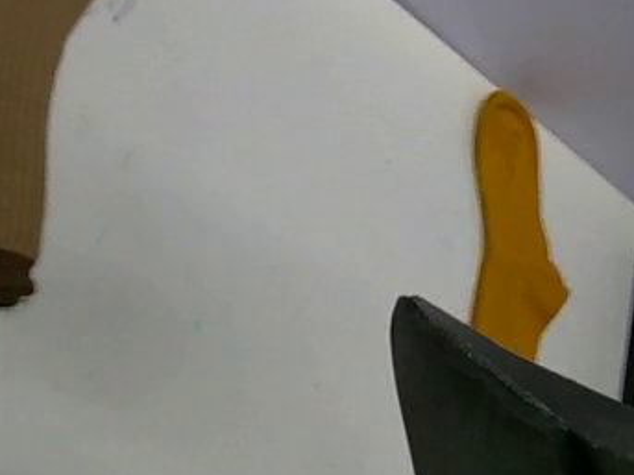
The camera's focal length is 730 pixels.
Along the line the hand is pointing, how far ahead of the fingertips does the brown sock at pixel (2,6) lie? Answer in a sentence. In the pointing direction, the distance still to close between the jaws and the brown sock at pixel (2,6) is 30.1 centimetres.
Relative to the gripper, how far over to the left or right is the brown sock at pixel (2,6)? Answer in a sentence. Compared with the fingertips, the brown sock at pixel (2,6) sits off to the side by 13.1 centimetres left.
